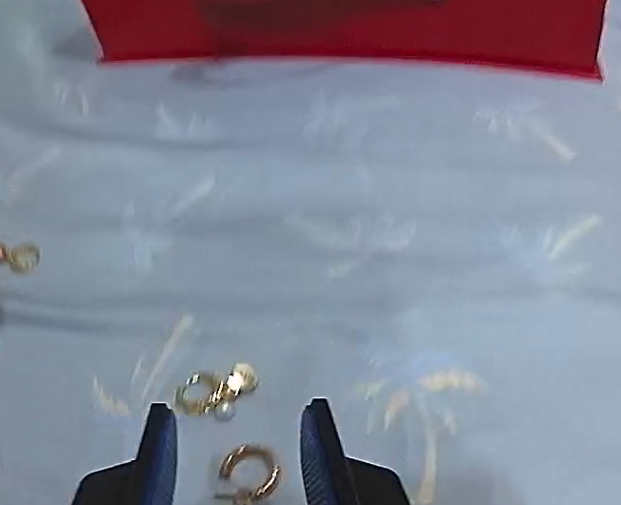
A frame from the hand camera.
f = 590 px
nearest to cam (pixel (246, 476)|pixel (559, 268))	pixel (246, 476)
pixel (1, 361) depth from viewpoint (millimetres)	202
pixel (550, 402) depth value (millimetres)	170
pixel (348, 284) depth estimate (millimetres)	211
